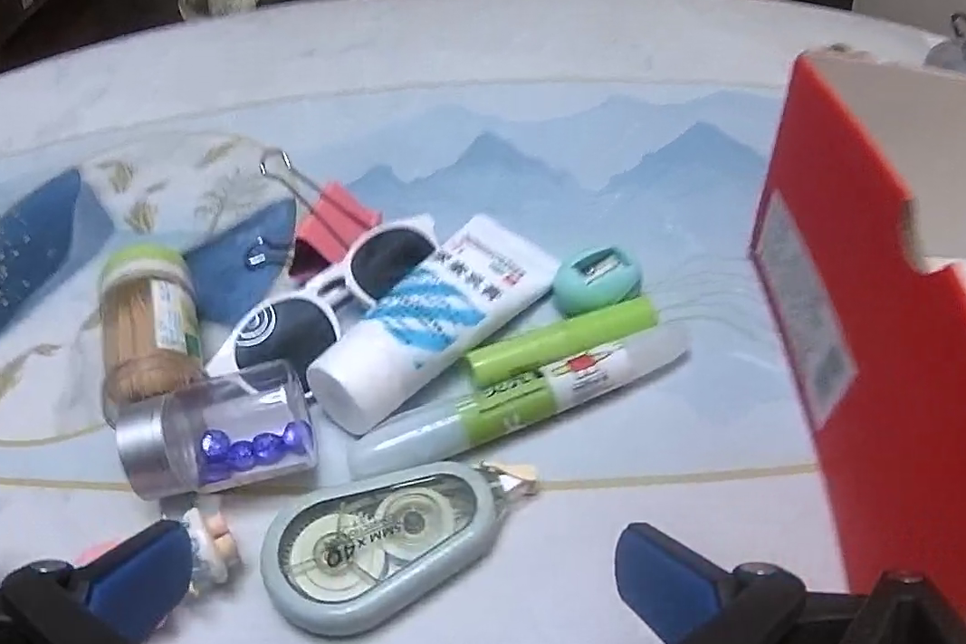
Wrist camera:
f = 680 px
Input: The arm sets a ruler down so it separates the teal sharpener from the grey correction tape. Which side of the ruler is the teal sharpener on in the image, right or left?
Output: right
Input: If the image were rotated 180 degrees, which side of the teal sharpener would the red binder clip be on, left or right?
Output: right
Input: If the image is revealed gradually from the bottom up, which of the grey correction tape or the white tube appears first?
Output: the grey correction tape
